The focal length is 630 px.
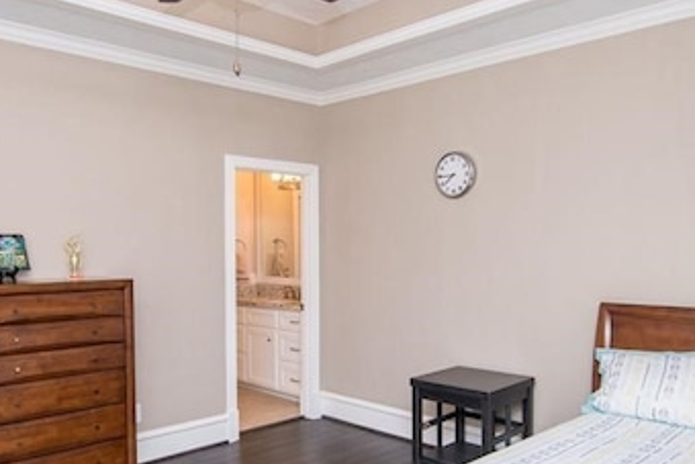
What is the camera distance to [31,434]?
3.17 meters

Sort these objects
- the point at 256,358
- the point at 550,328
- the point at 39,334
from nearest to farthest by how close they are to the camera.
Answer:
1. the point at 39,334
2. the point at 550,328
3. the point at 256,358

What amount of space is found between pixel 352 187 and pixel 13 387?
9.75 feet

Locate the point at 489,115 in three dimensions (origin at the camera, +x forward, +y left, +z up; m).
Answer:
(4.34, -0.93, 0.75)

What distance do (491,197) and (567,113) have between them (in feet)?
2.26

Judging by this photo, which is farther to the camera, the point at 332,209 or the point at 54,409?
the point at 332,209

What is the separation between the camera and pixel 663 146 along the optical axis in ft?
11.8

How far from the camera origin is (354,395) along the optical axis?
16.8ft

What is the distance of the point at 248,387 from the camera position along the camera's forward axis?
21.2 ft

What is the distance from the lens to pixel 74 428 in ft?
11.0

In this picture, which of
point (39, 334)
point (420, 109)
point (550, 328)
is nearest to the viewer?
point (39, 334)

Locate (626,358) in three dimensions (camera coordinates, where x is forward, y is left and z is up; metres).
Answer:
(3.29, -1.44, -0.67)

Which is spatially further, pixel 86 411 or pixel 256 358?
pixel 256 358

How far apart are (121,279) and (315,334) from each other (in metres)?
1.98

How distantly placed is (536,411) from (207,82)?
322cm

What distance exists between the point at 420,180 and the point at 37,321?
2775mm

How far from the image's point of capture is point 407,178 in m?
4.82

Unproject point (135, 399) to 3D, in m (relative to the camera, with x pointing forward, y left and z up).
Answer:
(3.86, 1.35, -1.07)

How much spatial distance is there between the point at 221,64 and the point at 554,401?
318 centimetres

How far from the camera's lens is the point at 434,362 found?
459 centimetres

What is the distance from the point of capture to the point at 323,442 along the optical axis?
182 inches

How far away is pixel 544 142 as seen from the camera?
13.4 feet

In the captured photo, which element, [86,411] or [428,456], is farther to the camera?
[428,456]
